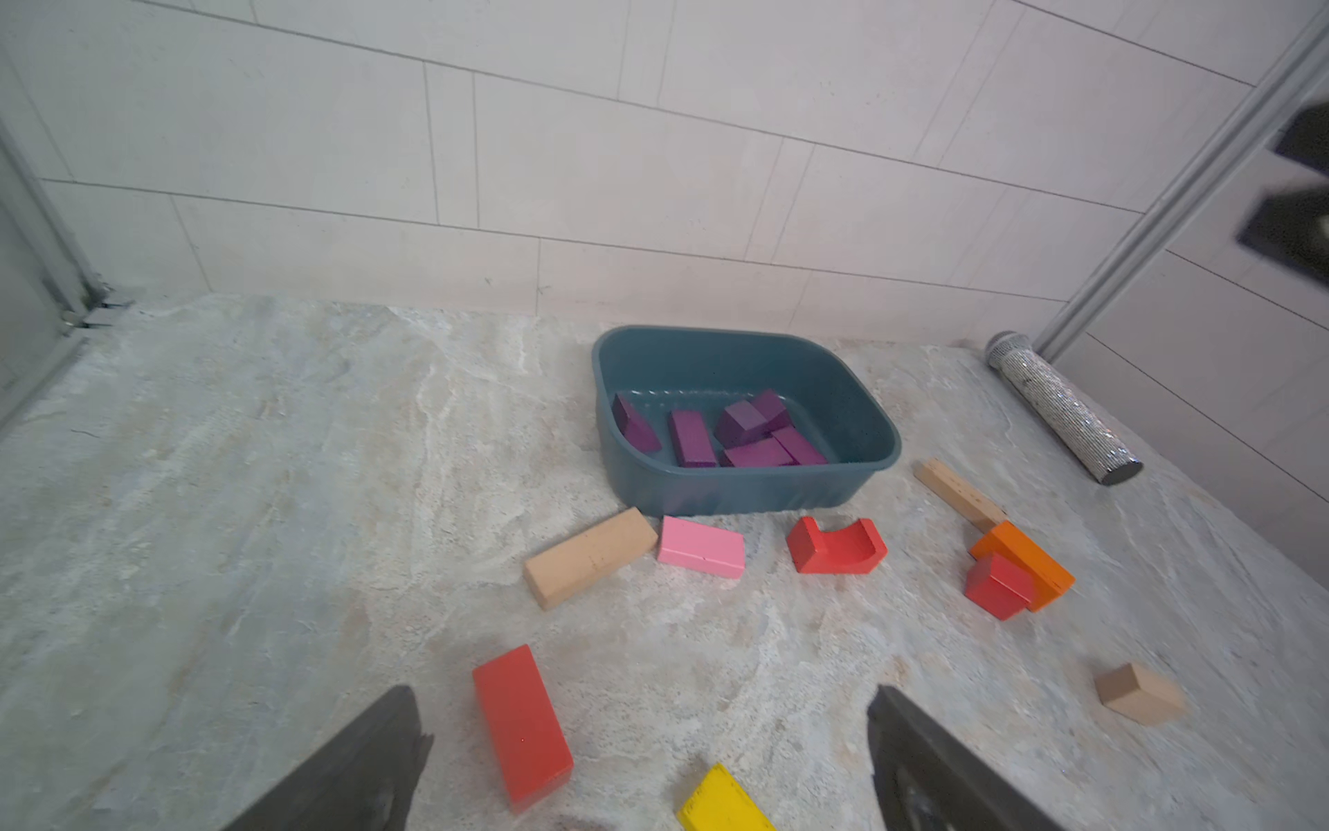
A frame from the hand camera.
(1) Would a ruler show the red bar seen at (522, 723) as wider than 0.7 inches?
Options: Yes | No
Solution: Yes
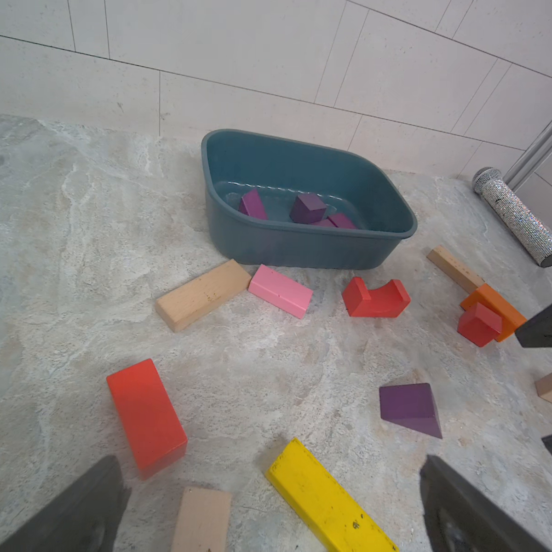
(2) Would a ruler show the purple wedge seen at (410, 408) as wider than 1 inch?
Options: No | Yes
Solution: Yes
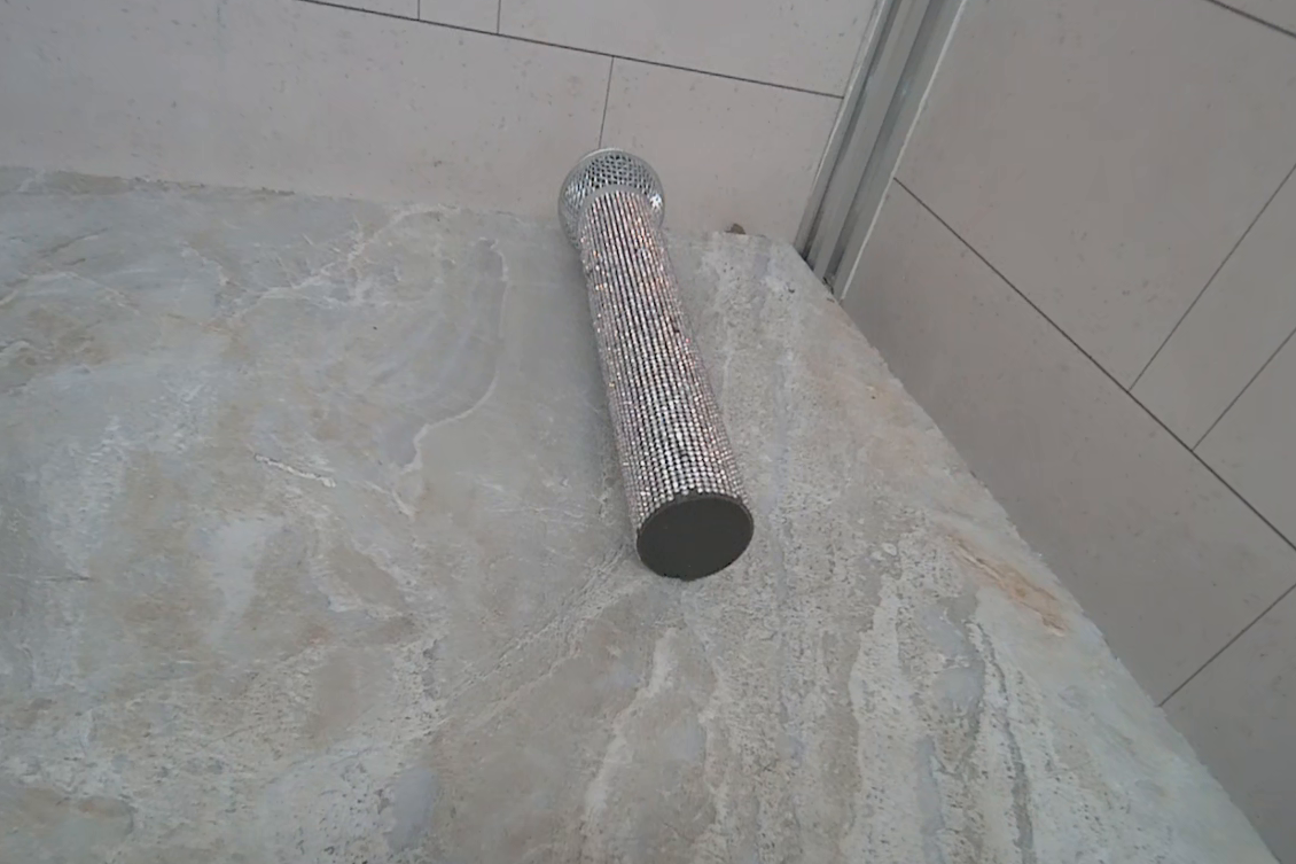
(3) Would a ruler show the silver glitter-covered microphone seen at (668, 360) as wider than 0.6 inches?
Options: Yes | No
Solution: Yes
